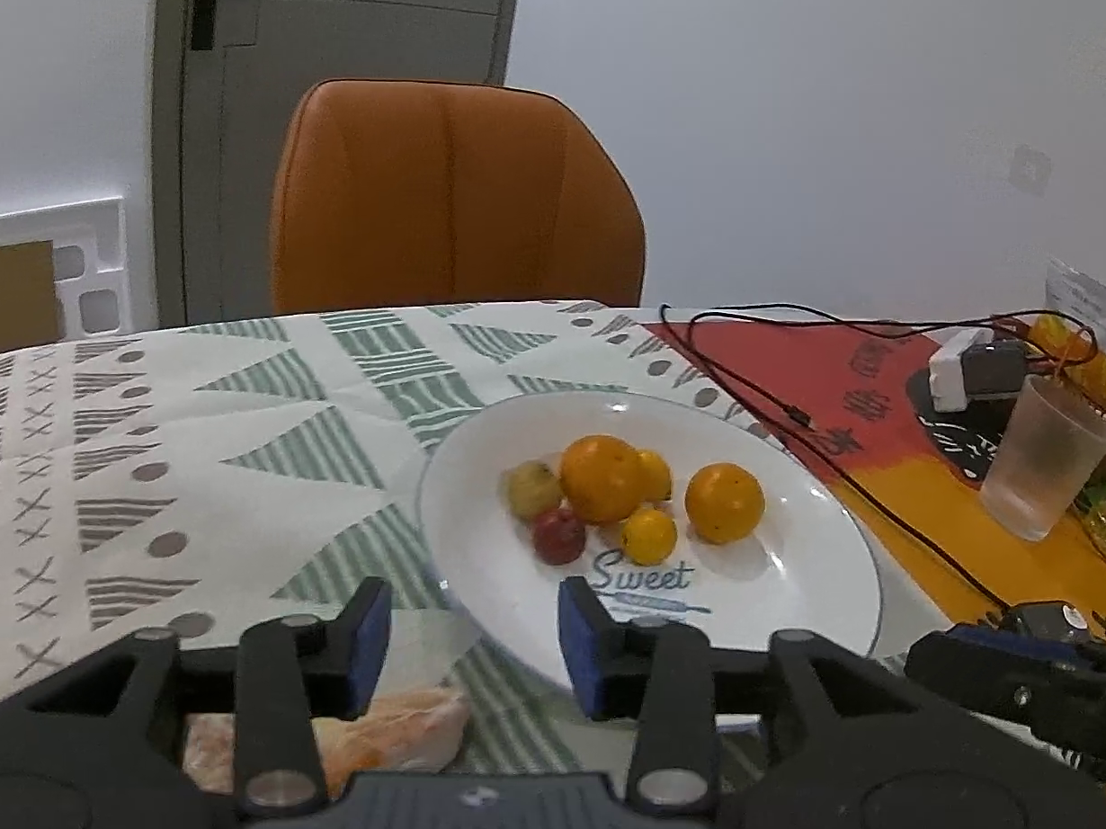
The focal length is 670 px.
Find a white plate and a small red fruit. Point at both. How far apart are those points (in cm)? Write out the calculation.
White plate: at (807, 570), depth ≈ 28.2 cm
Small red fruit: at (557, 533), depth ≈ 28.1 cm
Offset in the image plane ≈ 12.2 cm
Depth offset = 28.2 - 28.1 = 0.1 cm
Straight-line distance = √(offset in the image plane² + depth offset²) = √(12.2² + 0.1²) = 12.2 cm
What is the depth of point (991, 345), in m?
0.482
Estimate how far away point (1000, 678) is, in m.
0.119
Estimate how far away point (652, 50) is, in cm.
109.6
